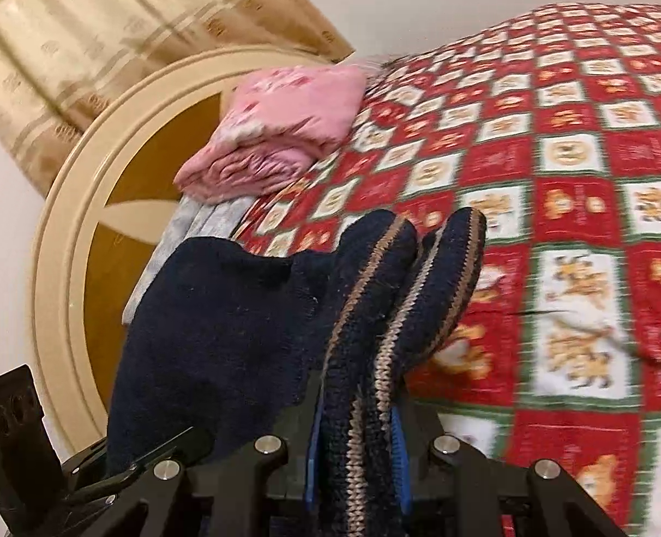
The 3D distance between the round headboard at (77, 255) and the folded pink blanket at (283, 124) comes to 65.8 centimetres.
The 3D distance between pixel (82, 351) and pixel (112, 177) comes to 49.9 centimetres.
The 3D distance between pixel (392, 32) and pixel (454, 42) comes to 65.5 centimetres.
The 3D distance between pixel (366, 307) and pixel (427, 347) comes to 2.7 centimetres.
The folded pink blanket at (283, 124) appears at a camera distance of 71.6 centimetres.
